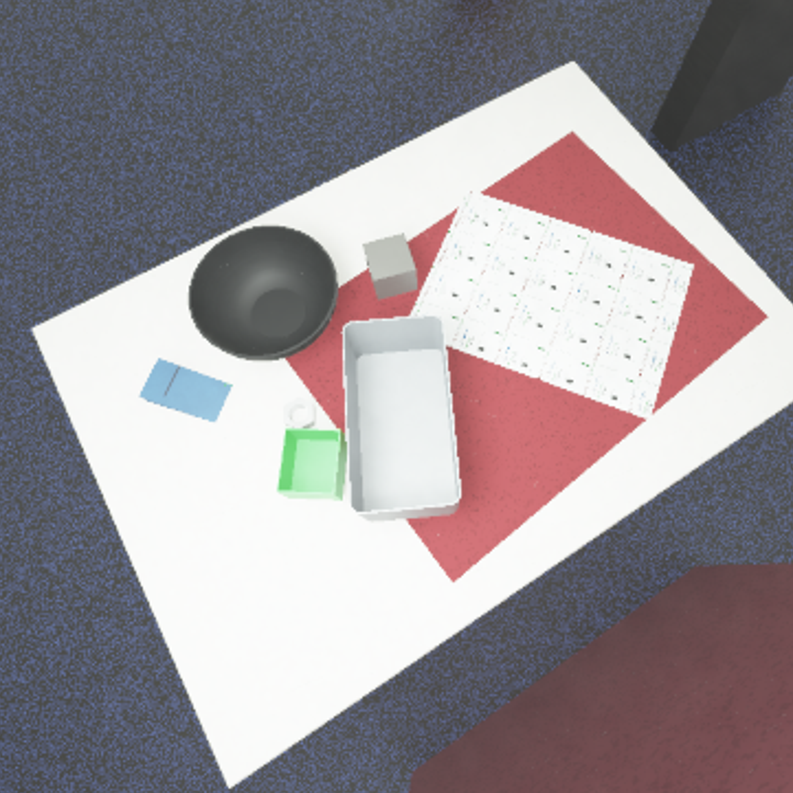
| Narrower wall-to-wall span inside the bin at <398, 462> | 9.9 cm |
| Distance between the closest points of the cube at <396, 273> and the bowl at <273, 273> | 3.7 cm |
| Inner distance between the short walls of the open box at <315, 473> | 6.2 cm |
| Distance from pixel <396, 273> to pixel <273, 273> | 15.6 cm |
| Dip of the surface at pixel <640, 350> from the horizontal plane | 0° |
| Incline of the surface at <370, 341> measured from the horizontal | 90° |
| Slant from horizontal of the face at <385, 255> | 0° |
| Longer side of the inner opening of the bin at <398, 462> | 18.7 cm |
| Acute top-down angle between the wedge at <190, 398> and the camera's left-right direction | 19° |
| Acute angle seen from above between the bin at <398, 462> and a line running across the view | 86° |
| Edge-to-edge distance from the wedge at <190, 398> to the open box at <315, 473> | 9.2 cm |
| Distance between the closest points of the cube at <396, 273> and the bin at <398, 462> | 6.7 cm |
